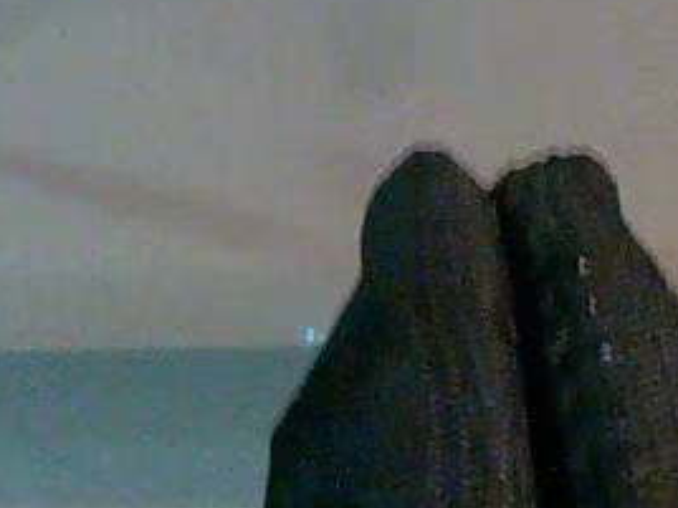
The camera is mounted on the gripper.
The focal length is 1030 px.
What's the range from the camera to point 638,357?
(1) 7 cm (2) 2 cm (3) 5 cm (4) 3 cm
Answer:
1
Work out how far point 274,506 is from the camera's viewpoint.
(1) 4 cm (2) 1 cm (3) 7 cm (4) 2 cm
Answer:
3
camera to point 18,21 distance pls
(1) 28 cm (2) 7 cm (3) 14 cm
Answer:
1
